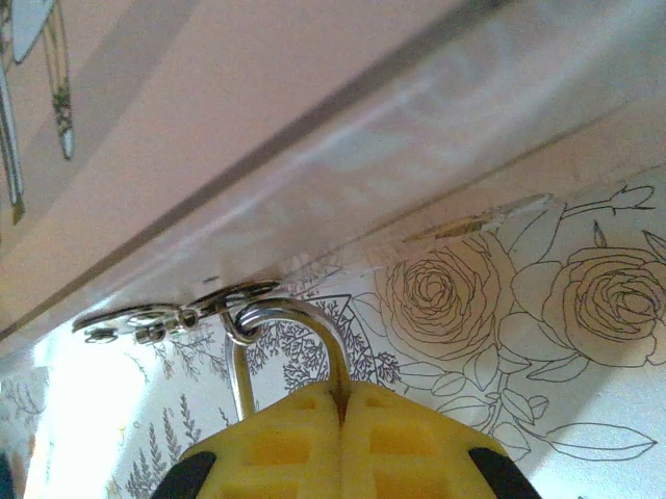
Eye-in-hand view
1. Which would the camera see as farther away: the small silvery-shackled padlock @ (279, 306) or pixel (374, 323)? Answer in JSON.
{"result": "pixel (374, 323)"}
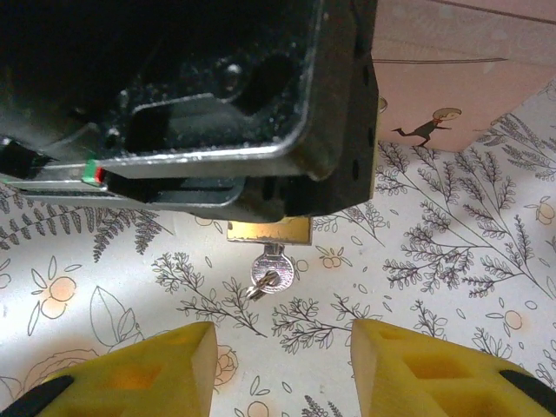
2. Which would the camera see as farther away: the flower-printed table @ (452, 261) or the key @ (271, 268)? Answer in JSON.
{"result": "flower-printed table"}
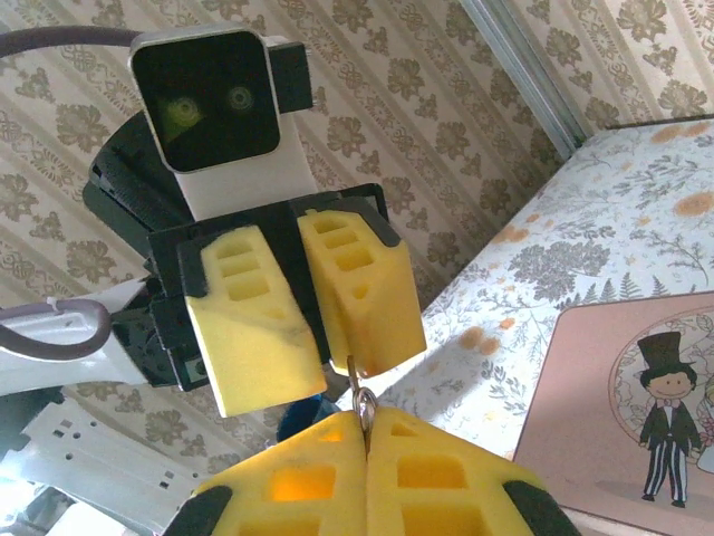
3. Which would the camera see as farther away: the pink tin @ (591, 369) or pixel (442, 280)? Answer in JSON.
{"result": "pixel (442, 280)"}
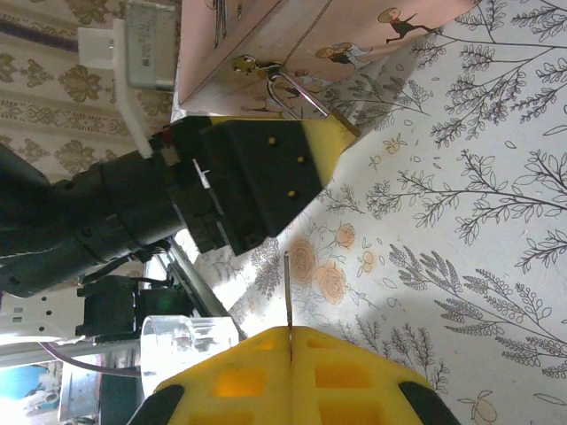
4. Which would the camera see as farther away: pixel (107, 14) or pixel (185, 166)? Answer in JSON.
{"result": "pixel (107, 14)"}
